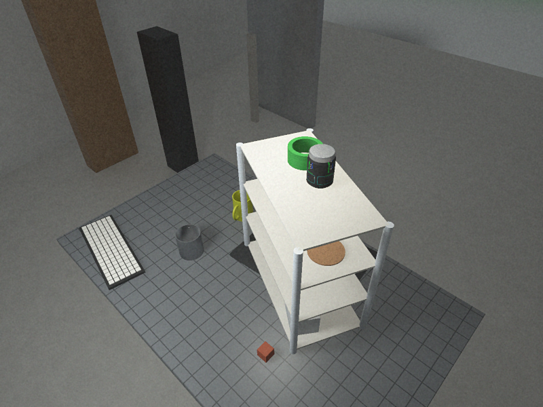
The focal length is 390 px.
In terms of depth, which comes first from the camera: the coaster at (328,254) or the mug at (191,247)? coaster
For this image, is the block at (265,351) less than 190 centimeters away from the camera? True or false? True
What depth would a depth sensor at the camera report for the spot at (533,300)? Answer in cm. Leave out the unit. 225
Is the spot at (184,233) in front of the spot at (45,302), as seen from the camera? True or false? True
